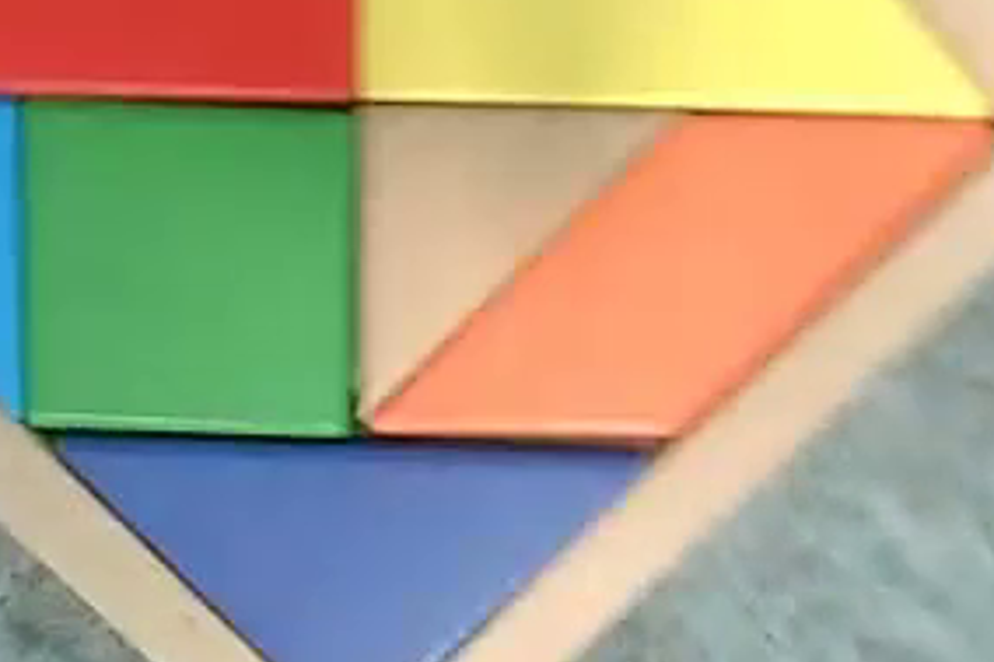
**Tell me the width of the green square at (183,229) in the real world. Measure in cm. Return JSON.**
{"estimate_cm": 3.6}

